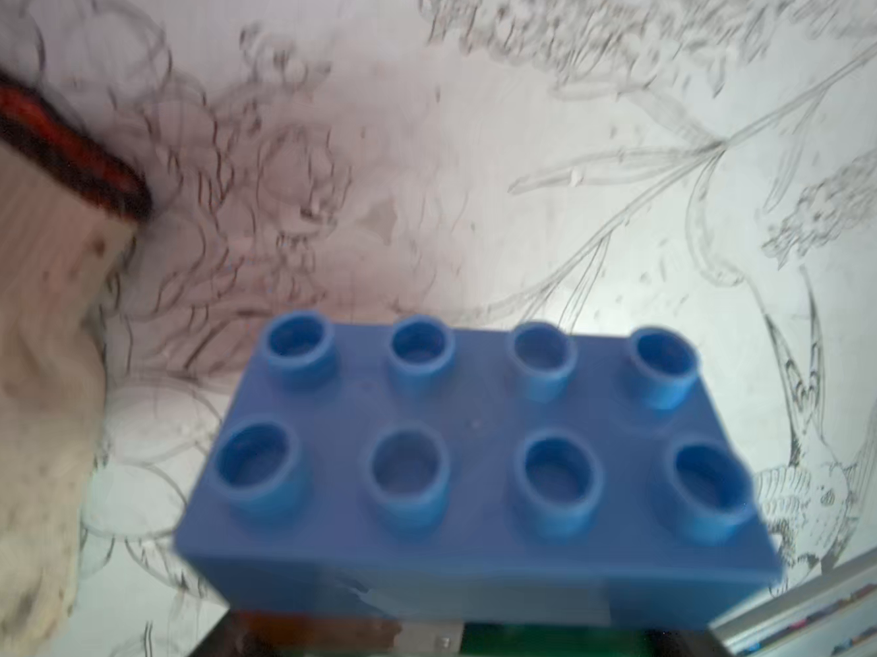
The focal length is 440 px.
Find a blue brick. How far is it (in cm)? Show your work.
Location: (440, 473)
Opposite edges: (209, 458), (750, 484)
Size in pixels = sqrt((750 - 209)**2 + (484 - 458)**2) = 542 px
Actual size ~ 6.5 cm
Depth = focal length * actual size / size in pixels = 440 * 6.5 / 542 = 5.3 cm
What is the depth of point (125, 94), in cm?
12.7
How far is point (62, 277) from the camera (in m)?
0.127
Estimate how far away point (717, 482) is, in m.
0.055
